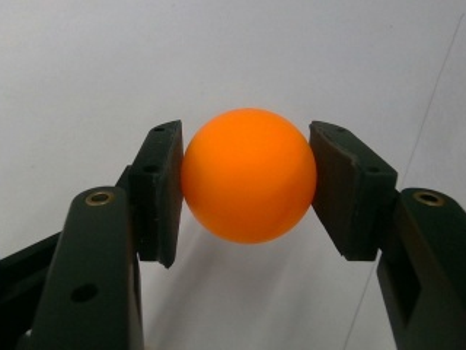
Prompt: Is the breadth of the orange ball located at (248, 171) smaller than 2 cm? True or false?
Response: false

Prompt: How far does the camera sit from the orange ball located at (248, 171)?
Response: Maybe 8 cm.

